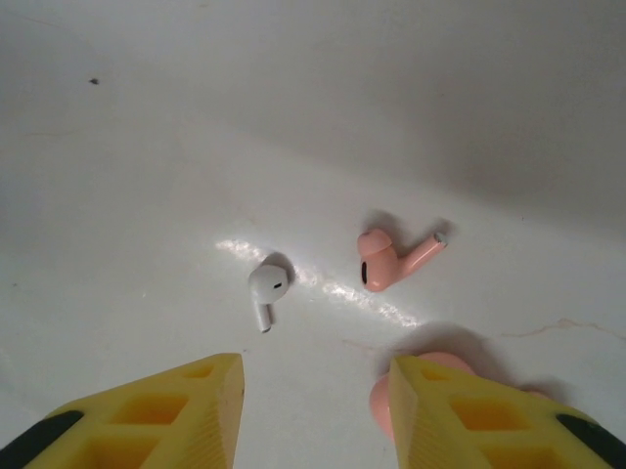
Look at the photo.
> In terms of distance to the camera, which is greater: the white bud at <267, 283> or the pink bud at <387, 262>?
The more distant is the white bud.
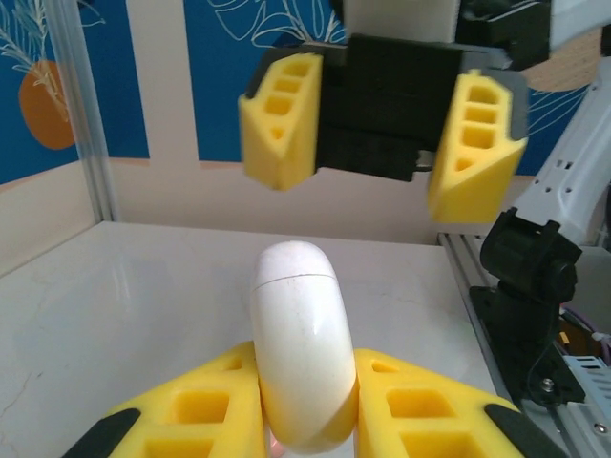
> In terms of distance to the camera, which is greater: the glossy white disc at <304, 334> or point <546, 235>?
The more distant is point <546, 235>.
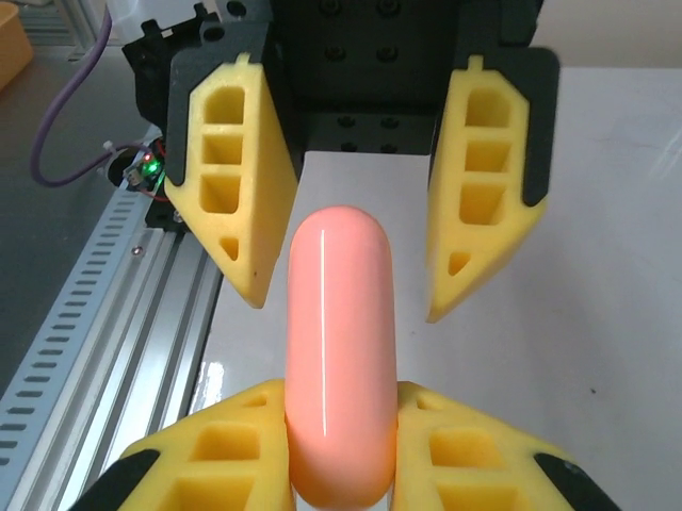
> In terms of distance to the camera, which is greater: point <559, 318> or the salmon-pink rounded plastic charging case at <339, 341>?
The more distant is point <559, 318>.
